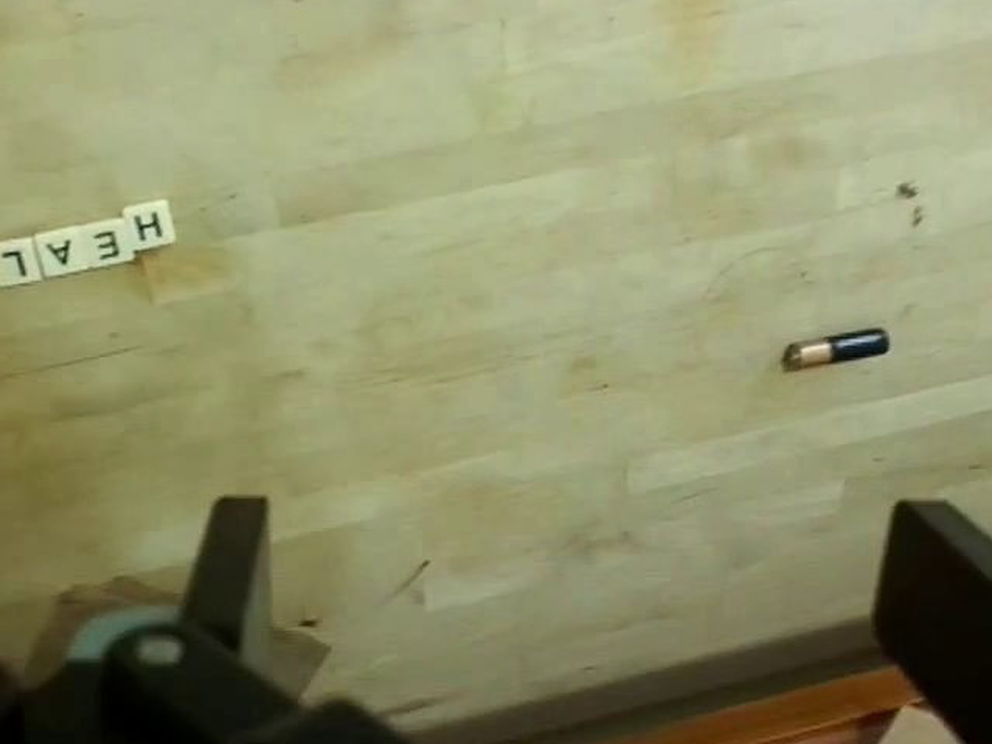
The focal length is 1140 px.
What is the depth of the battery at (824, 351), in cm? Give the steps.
True size ≈ 5.6 cm
Opposite edges: (780, 360), (890, 339)
Size in the image = sqrt((890 - 780)^2 + (360 - 339)^2) = 112 px
Distance = focal length * true size / size in the image = 1140 * 5.6 / 112 = 57.0 cm
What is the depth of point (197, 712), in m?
0.10
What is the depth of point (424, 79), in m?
0.47
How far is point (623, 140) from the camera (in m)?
0.50
